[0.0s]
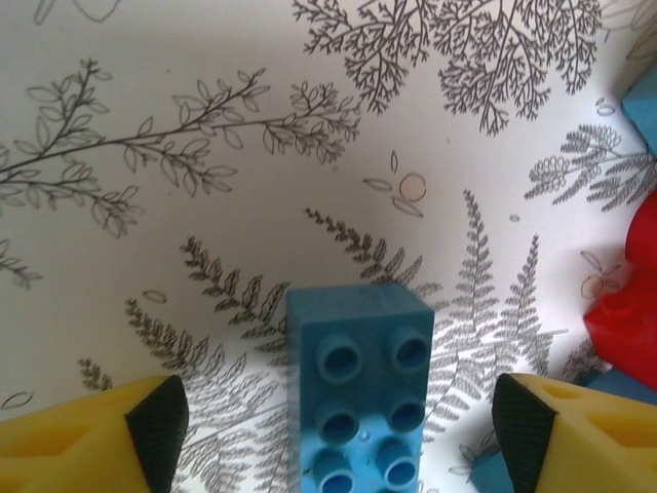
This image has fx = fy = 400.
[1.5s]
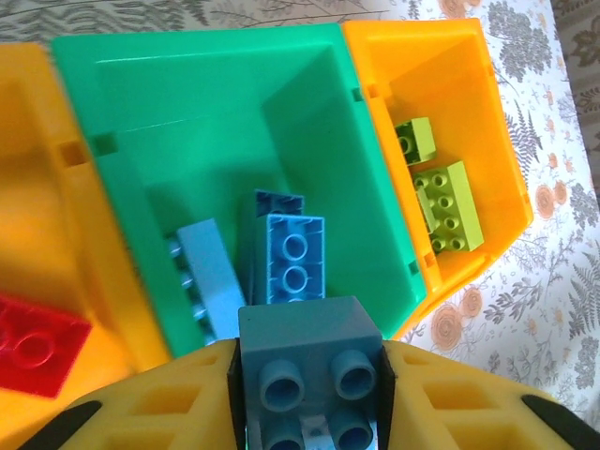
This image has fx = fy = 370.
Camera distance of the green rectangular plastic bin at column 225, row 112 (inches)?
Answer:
8.5
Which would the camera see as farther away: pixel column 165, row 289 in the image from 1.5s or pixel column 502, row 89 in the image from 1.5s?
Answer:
pixel column 502, row 89 in the image from 1.5s
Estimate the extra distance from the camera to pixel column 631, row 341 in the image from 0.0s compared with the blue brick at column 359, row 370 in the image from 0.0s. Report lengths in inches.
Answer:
1.3
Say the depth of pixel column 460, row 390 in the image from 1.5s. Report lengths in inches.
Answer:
2.8
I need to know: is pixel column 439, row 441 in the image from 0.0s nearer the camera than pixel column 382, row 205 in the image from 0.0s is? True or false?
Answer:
false
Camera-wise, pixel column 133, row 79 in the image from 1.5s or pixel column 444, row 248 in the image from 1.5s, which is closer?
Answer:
pixel column 133, row 79 in the image from 1.5s
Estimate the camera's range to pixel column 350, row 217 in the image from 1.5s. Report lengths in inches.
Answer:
7.8
